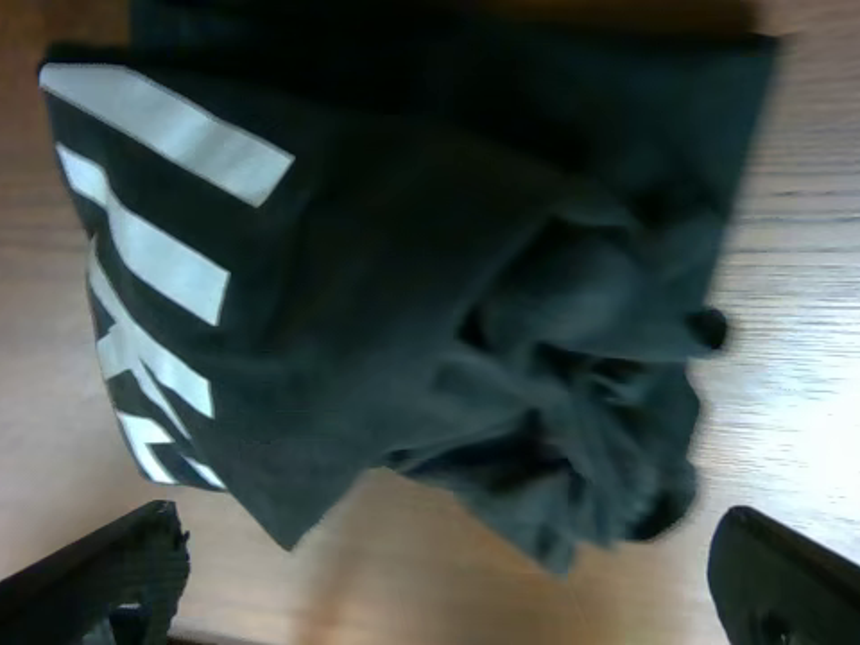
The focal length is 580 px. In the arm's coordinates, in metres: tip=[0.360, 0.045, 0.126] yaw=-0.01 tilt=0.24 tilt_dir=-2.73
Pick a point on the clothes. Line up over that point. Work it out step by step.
Clothes: at (416, 269)
Where the gripper would land: (511, 309)
Error right in the picture ≈ -0.025 m
Error up in the picture ≈ 0.012 m
Picture right, in the arm's axes = (cos(yaw), sin(yaw)) = (cos(-0.01), sin(-0.01)) = (1.000, -0.010)
Picture up, in the arm's axes = (-sin(yaw), cos(yaw)) = (0.010, 1.000)
Move = error right * picture right + error up * picture up = -0.025 * (1.000, -0.010) + 0.012 * (0.010, 1.000) = (-0.025, 0.012) m
Goal = tip + move = (0.360, 0.045) + (-0.025, 0.012) = (0.335, 0.057) m
Length of the move = sqrt((-0.025)^2 + 0.012^2) = 0.028 m
Lined up before moving (within 0.02 m)? 0.028 >= 0.02, so no
